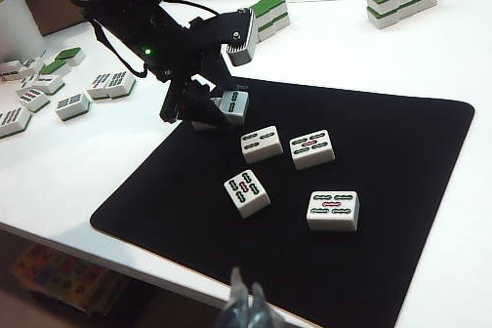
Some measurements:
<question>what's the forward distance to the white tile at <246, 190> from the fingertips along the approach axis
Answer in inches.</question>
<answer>11.2 inches</answer>
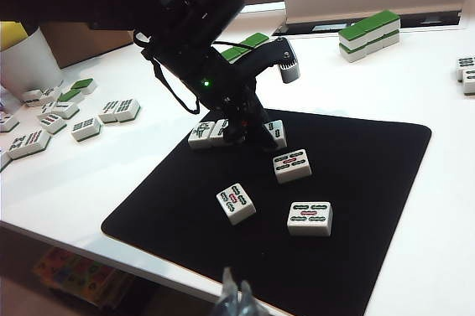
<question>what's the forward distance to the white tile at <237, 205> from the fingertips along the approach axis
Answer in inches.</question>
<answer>10.9 inches</answer>
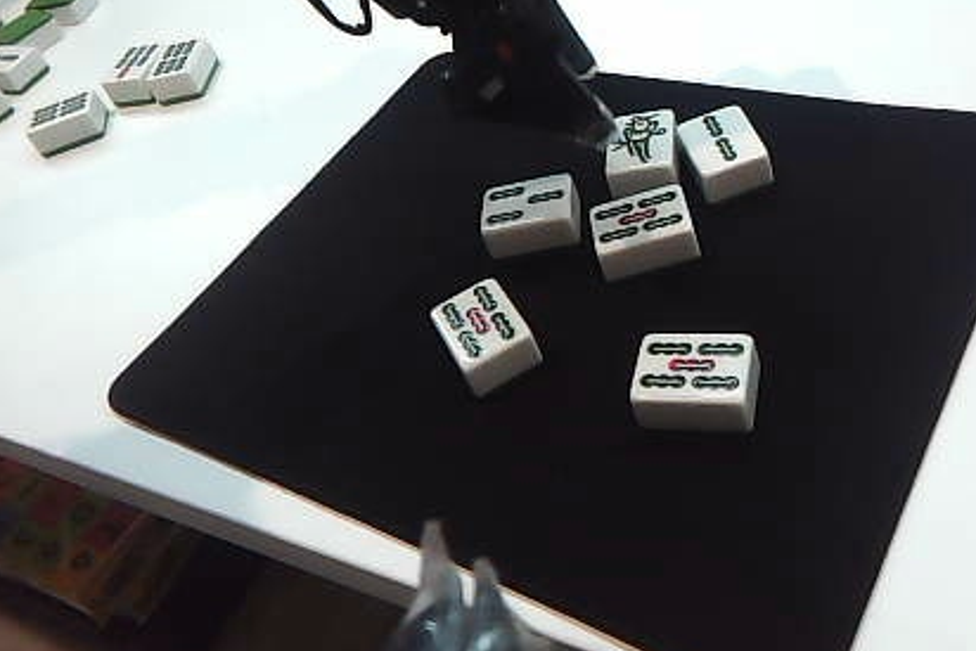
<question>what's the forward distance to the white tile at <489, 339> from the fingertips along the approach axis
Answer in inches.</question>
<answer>11.0 inches</answer>
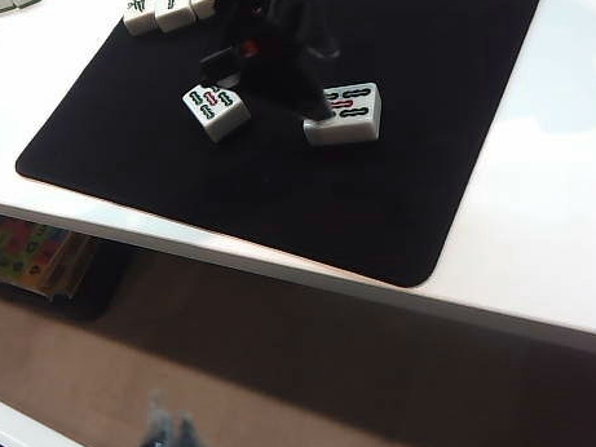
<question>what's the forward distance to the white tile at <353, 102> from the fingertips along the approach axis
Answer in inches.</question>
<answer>10.9 inches</answer>
